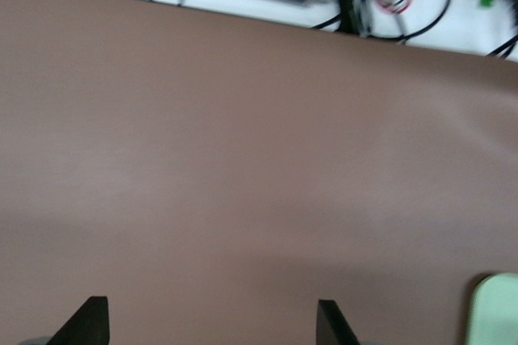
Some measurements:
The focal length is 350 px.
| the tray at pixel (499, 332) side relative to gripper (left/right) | Right. |
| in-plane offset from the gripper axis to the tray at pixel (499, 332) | 33 cm right, then 14 cm down. |
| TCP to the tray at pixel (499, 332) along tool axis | 25 cm. |
